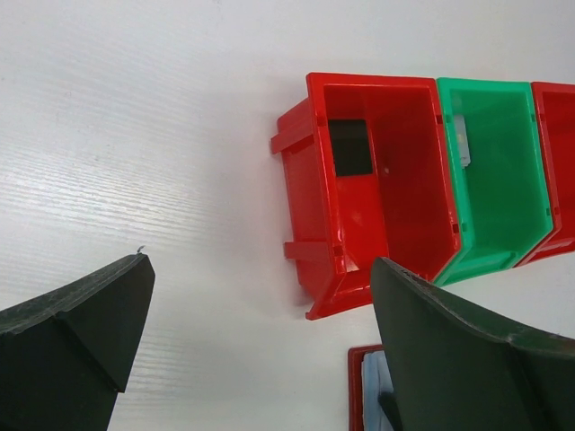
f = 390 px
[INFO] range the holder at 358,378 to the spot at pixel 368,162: 0.199 m
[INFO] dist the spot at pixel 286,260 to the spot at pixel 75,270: 0.160 m
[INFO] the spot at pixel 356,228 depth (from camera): 0.362 m
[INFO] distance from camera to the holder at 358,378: 0.349 m
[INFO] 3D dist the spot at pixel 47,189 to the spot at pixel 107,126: 0.061 m
